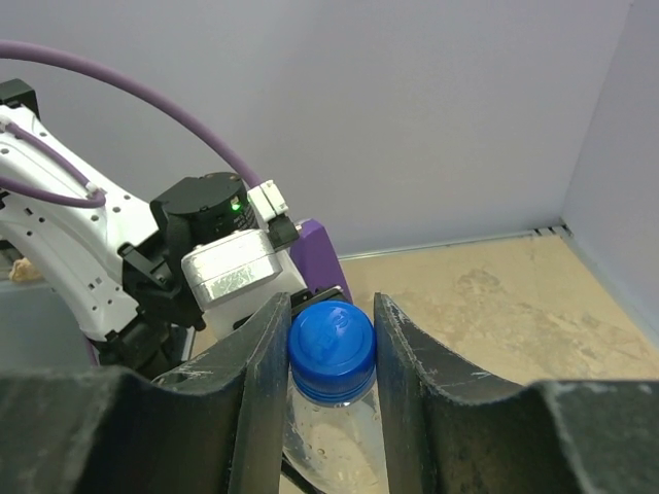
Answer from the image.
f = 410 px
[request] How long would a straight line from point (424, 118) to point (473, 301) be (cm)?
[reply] 32.5 centimeters
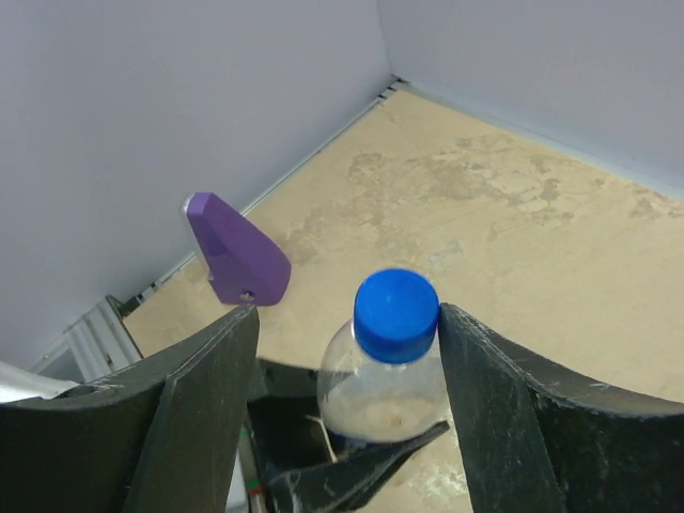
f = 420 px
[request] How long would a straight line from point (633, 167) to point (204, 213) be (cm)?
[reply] 61.9 centimeters
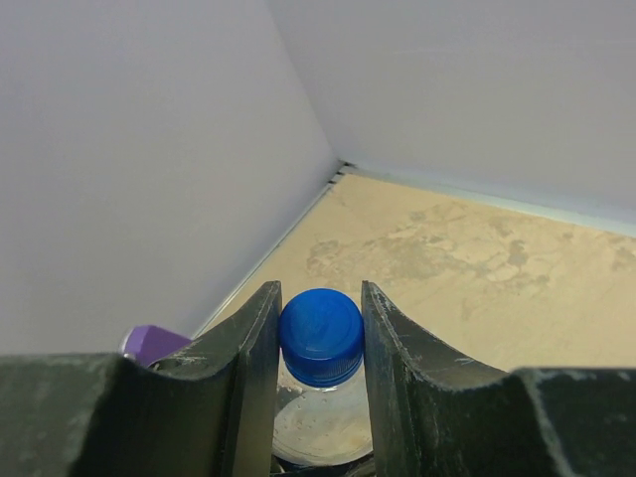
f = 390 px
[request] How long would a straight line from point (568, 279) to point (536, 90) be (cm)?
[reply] 24.4 centimeters
